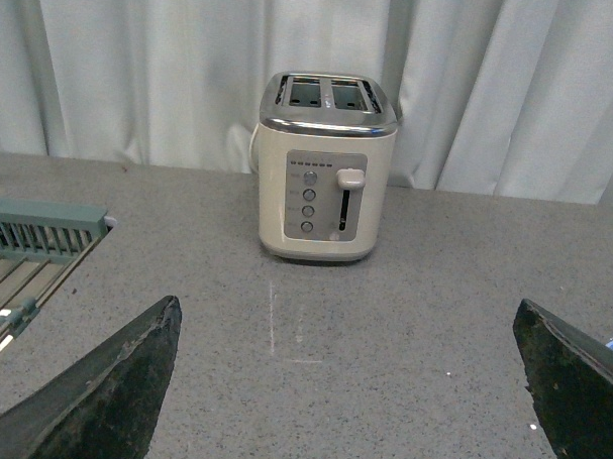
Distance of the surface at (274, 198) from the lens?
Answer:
0.449 metres
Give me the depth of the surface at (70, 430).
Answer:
0.060 metres
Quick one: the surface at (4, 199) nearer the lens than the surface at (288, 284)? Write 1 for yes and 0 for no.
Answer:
0
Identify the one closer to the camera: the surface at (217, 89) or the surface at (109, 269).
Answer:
The surface at (109, 269)
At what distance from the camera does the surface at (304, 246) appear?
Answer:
0.480 metres
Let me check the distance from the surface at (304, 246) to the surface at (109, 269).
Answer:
0.236 metres
